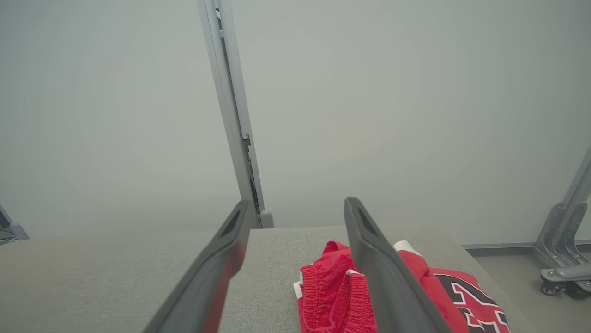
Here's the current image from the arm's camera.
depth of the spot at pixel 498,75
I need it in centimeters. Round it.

Its depth is about 42cm.

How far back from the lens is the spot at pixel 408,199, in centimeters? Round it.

Around 56cm.

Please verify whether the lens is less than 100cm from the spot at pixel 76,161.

yes

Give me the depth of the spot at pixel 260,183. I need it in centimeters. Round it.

Somewhere near 59cm.

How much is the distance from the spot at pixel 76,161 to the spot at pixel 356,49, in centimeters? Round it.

approx 77cm

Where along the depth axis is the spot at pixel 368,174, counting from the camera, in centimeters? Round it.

Roughly 55cm from the viewpoint.

